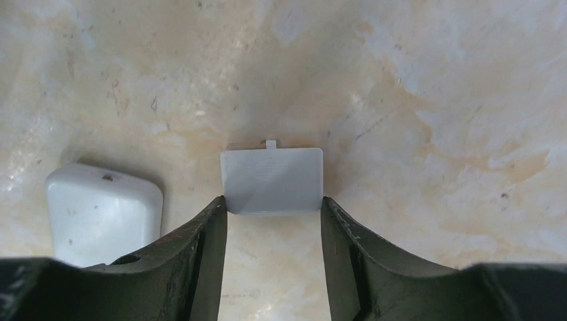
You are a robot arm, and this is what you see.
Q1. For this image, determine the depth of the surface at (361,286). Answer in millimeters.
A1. 71 millimeters

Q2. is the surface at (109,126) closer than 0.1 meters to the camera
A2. no

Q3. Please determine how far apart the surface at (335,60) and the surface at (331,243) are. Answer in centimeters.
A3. 7.6 centimeters

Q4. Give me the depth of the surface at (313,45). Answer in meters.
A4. 0.121 meters

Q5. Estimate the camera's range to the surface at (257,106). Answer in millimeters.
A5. 134 millimeters

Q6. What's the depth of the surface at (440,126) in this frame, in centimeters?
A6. 13.5 centimeters

